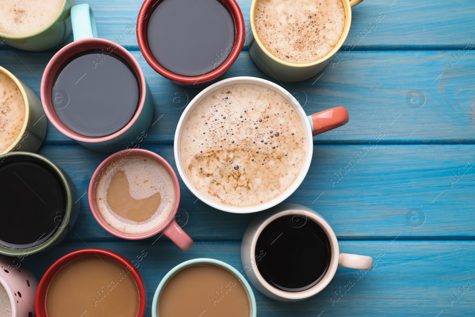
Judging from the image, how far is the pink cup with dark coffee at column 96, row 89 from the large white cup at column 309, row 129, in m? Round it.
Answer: 0.18 m
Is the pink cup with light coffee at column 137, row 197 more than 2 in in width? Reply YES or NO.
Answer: YES
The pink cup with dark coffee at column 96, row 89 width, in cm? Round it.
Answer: 8 cm
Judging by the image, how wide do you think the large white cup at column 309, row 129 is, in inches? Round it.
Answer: 4 in
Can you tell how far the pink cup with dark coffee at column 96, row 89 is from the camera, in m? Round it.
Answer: 0.31 m
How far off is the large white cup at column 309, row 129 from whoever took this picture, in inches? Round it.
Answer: 12 in
